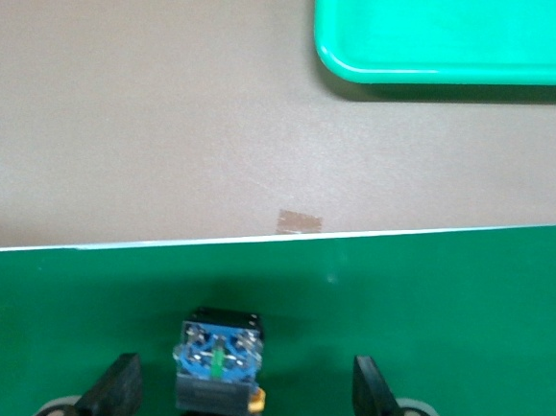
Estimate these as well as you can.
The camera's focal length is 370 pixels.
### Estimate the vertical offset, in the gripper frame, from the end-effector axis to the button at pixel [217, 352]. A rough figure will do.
Up by 0.01 meters.

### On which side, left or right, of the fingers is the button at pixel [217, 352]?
Left.

